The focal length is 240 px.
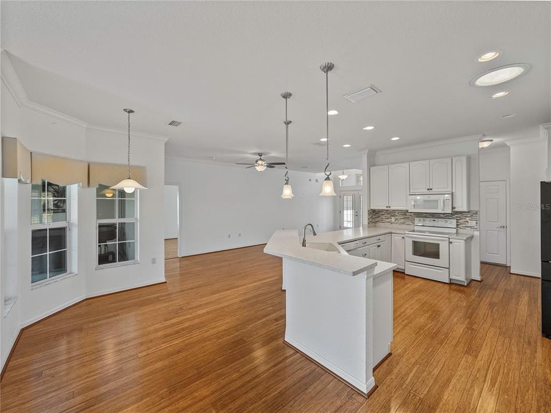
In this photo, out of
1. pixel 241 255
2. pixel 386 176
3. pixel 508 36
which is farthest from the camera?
pixel 241 255

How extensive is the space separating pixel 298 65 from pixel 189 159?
5.28m

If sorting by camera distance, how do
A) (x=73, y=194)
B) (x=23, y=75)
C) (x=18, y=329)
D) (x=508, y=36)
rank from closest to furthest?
(x=508, y=36), (x=23, y=75), (x=18, y=329), (x=73, y=194)

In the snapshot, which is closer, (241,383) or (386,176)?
(241,383)

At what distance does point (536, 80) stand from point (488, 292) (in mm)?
3231

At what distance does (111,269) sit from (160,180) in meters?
1.73

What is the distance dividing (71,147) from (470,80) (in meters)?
5.04

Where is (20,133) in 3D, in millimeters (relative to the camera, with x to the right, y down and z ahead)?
(-2946, -845, 2730)

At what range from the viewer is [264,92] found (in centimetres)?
262

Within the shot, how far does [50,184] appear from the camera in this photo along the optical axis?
337cm

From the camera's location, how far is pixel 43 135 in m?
3.05

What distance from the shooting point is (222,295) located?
3.91 metres

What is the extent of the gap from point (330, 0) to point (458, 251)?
4556 mm

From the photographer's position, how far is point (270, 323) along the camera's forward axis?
9.83 ft

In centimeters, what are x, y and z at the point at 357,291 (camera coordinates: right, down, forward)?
(66, 69, 191)

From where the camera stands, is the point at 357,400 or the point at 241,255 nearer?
the point at 357,400

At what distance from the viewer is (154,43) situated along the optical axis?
70.1 inches

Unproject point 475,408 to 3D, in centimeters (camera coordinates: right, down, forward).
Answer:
(148, 150, 175)

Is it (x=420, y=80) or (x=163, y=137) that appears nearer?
(x=420, y=80)

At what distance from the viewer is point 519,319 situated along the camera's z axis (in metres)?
3.02

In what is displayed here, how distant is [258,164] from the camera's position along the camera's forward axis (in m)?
4.71

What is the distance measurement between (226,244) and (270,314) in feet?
15.1

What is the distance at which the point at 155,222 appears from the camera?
14.6 ft
